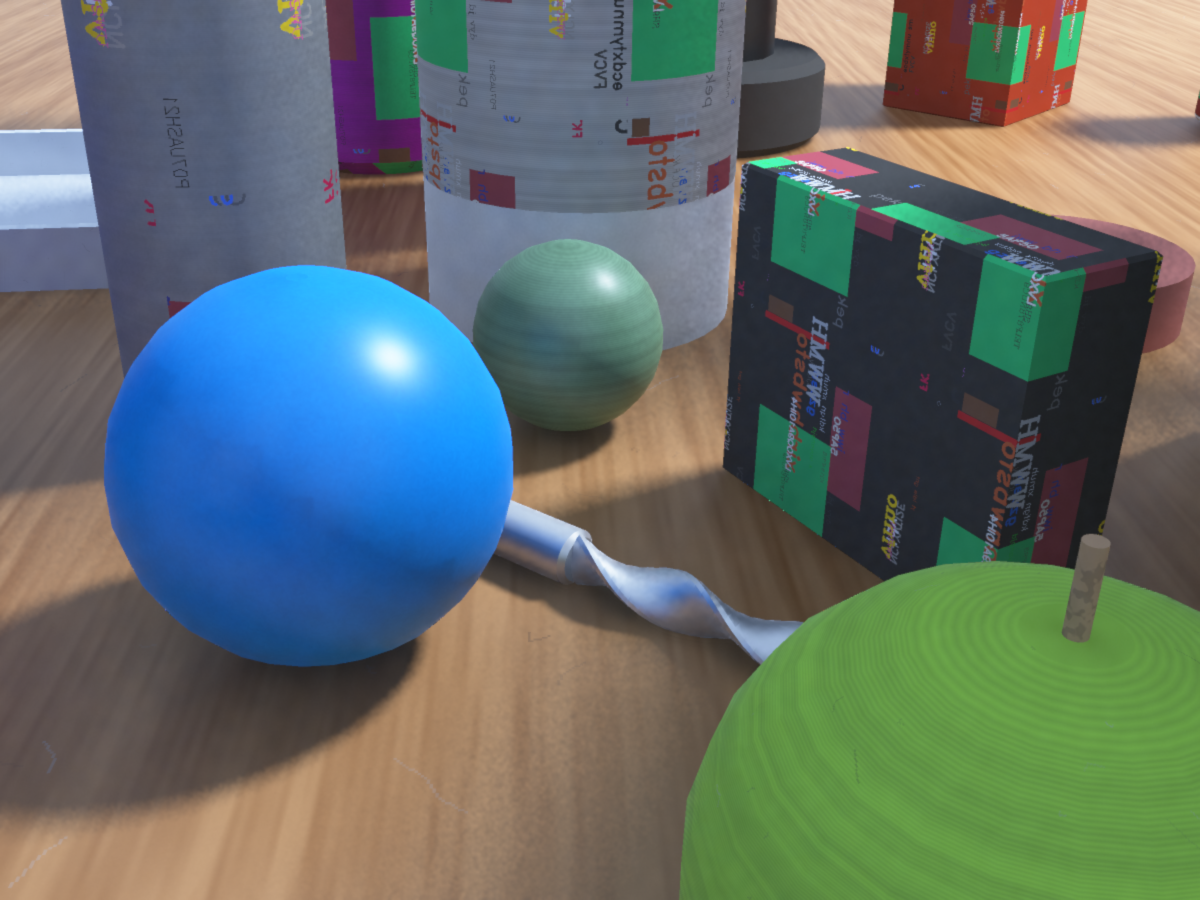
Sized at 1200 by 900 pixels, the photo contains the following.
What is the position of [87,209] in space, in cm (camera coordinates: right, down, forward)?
(-17.8, -8.4, 45.1)

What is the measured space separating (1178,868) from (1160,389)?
25.5 cm

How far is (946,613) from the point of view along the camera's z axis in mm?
126

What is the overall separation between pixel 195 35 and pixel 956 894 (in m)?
0.214

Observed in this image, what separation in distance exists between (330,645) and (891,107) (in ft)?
1.657

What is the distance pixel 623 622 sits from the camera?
0.777ft

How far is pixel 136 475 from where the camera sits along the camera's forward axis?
192mm

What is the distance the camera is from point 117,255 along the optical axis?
0.907 feet

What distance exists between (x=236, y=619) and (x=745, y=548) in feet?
0.350

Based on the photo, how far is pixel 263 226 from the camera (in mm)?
271

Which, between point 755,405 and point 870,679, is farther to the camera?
point 755,405

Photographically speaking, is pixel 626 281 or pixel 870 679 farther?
pixel 626 281

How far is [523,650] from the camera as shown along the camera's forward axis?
22.9cm

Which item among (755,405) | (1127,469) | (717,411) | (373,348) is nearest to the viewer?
(373,348)

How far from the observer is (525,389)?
28.6 cm

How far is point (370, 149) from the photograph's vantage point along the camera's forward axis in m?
0.497

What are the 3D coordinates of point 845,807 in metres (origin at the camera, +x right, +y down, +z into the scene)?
(0.022, 0.031, 0.114)
